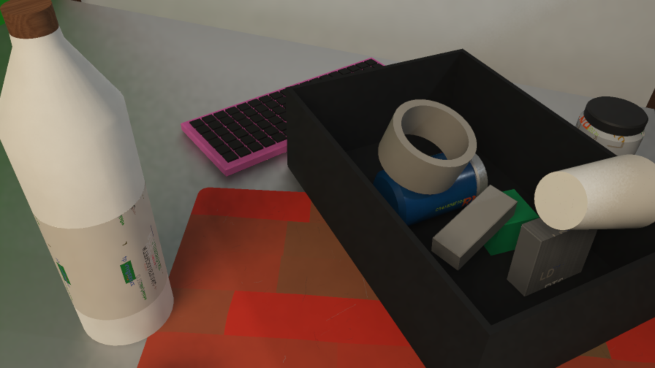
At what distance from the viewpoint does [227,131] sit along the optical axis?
2.484 feet

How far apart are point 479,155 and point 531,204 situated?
4.24 inches

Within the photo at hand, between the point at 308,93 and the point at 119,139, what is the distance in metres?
0.305

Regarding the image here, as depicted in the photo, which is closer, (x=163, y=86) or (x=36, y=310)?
(x=36, y=310)

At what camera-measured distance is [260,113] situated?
0.799 m

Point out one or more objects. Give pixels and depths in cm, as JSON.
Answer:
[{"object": "block", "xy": [474, 226], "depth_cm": 54.9}, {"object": "bottle", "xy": [82, 178], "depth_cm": 38.8}, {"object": "box", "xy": [547, 255], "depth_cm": 53.9}]

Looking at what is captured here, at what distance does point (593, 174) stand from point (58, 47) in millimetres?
426

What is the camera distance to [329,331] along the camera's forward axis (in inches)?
20.92

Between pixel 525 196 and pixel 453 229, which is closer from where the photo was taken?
pixel 453 229

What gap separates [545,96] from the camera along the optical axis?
886 millimetres

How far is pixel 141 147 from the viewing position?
751mm

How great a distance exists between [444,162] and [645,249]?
0.731 feet

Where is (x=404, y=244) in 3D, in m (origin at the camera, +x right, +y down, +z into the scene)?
(0.067, 0.053, 0.476)

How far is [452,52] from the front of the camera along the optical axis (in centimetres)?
73.0

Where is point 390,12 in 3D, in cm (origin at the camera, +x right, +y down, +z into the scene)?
(11.5, -31.7, 100.6)

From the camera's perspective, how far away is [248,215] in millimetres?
653

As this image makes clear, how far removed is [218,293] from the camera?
56.3cm

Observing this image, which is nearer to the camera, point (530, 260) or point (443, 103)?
point (530, 260)
